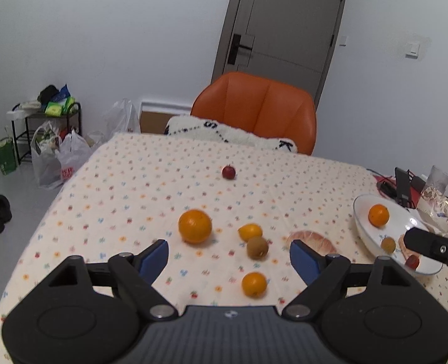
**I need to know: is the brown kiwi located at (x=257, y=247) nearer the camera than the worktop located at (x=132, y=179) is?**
yes

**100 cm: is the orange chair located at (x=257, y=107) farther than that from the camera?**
no

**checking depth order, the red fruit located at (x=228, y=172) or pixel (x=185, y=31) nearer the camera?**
the red fruit located at (x=228, y=172)

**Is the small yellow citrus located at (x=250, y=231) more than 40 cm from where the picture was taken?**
no

